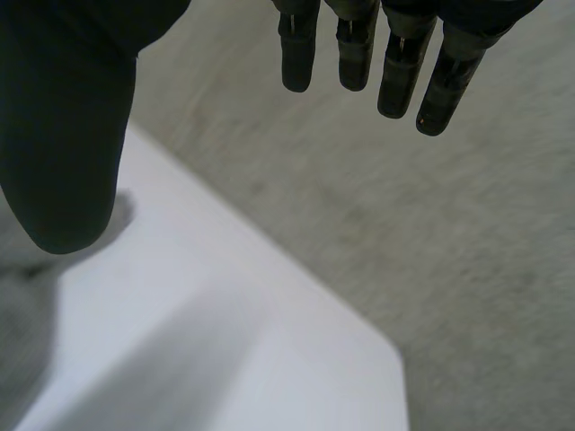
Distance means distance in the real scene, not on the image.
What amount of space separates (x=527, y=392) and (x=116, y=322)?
770 mm

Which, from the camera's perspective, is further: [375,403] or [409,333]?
[409,333]

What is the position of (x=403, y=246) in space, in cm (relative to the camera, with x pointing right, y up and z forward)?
(22.9, -6.5, 67.9)

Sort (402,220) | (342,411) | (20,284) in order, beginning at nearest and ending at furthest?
(20,284)
(342,411)
(402,220)

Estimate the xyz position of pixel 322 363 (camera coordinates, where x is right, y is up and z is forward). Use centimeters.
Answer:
(5.8, -22.5, 52.7)

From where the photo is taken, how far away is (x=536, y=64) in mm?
554

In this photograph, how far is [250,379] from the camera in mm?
413

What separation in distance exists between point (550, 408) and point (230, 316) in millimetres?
674

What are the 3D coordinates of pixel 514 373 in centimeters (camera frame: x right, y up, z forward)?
(45.1, -31.5, 68.7)

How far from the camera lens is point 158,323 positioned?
0.392 meters

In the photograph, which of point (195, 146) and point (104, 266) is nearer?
point (104, 266)

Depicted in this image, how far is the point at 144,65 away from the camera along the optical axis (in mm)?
720

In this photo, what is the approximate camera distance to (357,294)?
0.727m

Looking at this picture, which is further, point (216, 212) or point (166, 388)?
point (216, 212)

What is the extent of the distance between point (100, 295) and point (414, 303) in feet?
1.867

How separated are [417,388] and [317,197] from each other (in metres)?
0.462

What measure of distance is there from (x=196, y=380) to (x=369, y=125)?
0.497 meters

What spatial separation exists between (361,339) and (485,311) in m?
0.246

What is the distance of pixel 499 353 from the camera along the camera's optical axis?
684mm

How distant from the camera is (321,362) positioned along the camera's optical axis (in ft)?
1.725

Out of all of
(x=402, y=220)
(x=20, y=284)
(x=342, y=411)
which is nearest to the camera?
(x=20, y=284)

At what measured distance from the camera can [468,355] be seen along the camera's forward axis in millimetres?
701

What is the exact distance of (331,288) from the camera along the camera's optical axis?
0.738 metres
